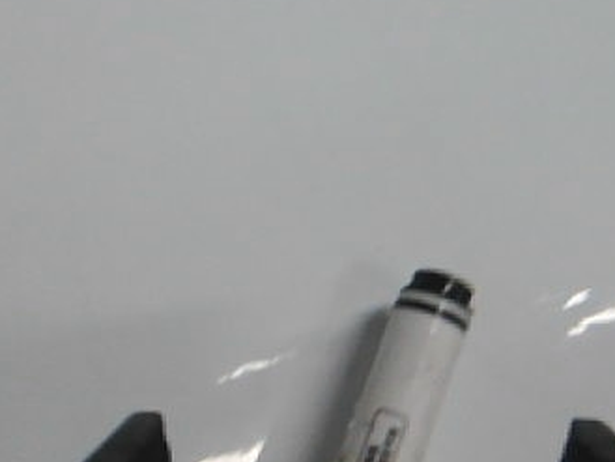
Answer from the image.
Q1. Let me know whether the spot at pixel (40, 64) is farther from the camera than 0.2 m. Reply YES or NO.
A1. NO

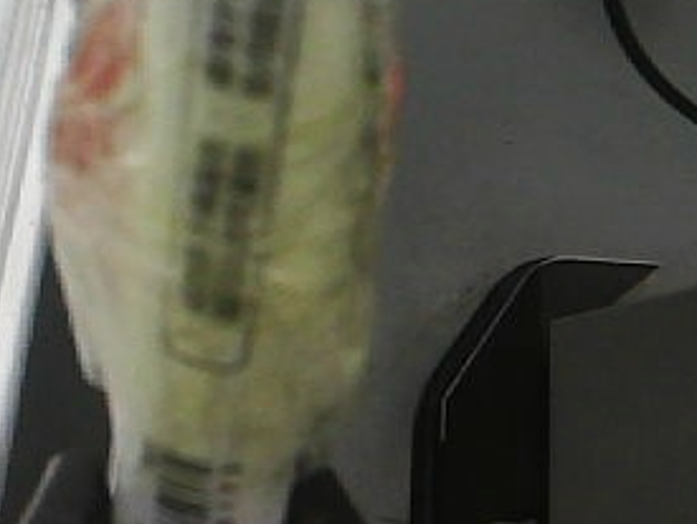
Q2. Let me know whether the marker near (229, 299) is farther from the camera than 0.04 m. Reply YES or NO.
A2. YES

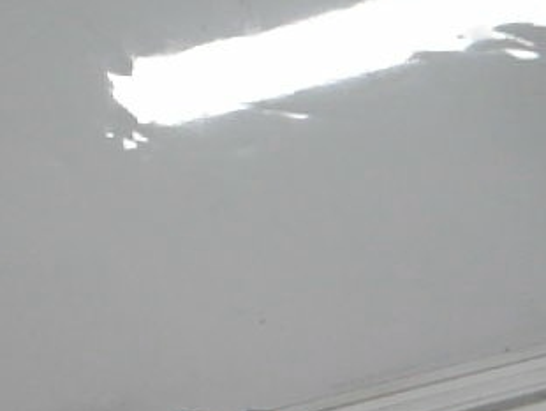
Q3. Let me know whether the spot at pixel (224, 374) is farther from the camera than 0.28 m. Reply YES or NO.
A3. NO

